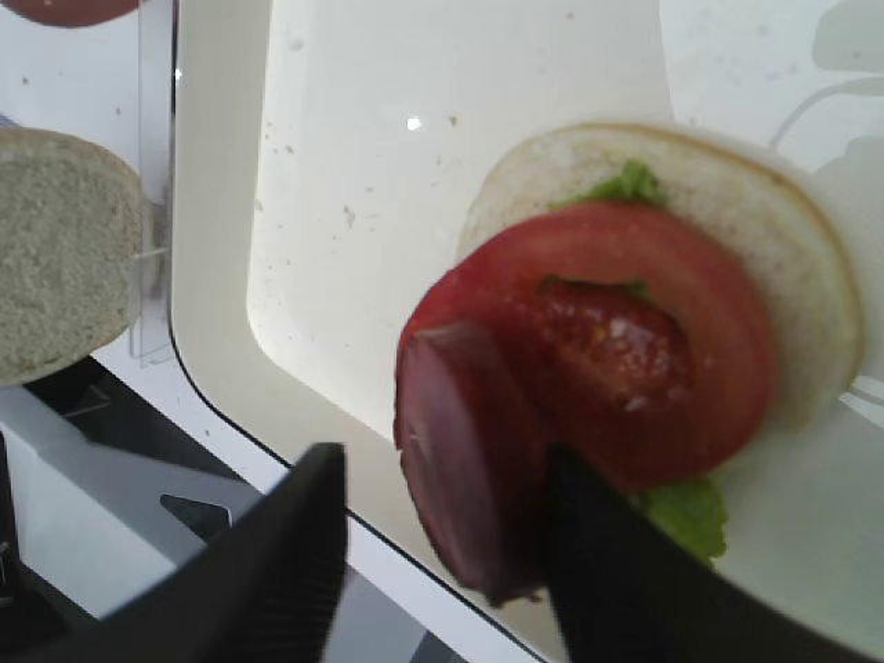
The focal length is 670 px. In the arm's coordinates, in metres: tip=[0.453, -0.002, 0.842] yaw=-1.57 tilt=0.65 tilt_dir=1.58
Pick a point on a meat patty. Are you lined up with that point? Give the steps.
Meat patty: at (470, 456)
Going straight down, the gripper lands at: (444, 497)
Gap right in the picture ≈ 0.006 m
Gap up in the picture ≈ 0.012 m
Picture right, in the arm's axes = (cos(yaw), sin(yaw)) = (cos(-1.57), sin(-1.57)) = (0.001, -1.000)
Picture up, in the arm's axes = (-sin(yaw), cos(yaw)) = (1.000, 0.001)
Move = gap right · picture right + gap up · picture up = 0.006 · (0.001, -1.000) + 0.012 · (1.000, 0.001) = (0.012, -0.006) m
Goal = tip + move = (0.453, -0.002) + (0.012, -0.006) = (0.465, -0.008) m
Distance to move = √(0.012² + (-0.006)²) = 0.013 m
Lined up (within 0.02 m)? 0.013 < 0.02, so yes
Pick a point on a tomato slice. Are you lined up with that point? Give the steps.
Tomato slice: at (651, 358)
Going straight down, the gripper lands at: (444, 497)
Gap right in the picture ≈ 0.021 m
Gap up in the picture ≈ 0.020 m
Picture right, in the arm's axes = (cos(yaw), sin(yaw)) = (cos(-1.57), sin(-1.57)) = (0.001, -1.000)
Picture up, in the arm's axes = (-sin(yaw), cos(yaw)) = (1.000, 0.001)
Move = gap right · picture right + gap up · picture up = 0.021 · (0.001, -1.000) + 0.020 · (1.000, 0.001) = (0.020, -0.021) m
Goal = tip + move = (0.453, -0.002) + (0.020, -0.021) = (0.473, -0.023) m
Distance to move = √(0.020² + (-0.021)²) = 0.029 m
Lined up (within 0.02 m)? 0.029 ≥ 0.02, so no
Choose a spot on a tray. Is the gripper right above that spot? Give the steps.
Tray: at (221, 209)
Going straight down, the gripper lands at: (444, 497)
Gap right in the picture ≈ -0.121 m
Gap up in the picture ≈ 0.024 m
Picture right, in the arm's axes = (cos(yaw), sin(yaw)) = (cos(-1.57), sin(-1.57)) = (0.001, -1.000)
Picture up, in the arm's axes = (-sin(yaw), cos(yaw)) = (1.000, 0.001)
Move = gap right · picture right + gap up · picture up = -0.121 · (0.001, -1.000) + 0.024 · (1.000, 0.001) = (0.024, 0.121) m
Goal = tip + move = (0.453, -0.002) + (0.024, 0.121) = (0.477, 0.119) m
Distance to move = √(0.024² + 0.121²) = 0.123 m
Lined up (within 0.02 m)? 0.123 ≥ 0.02, so no
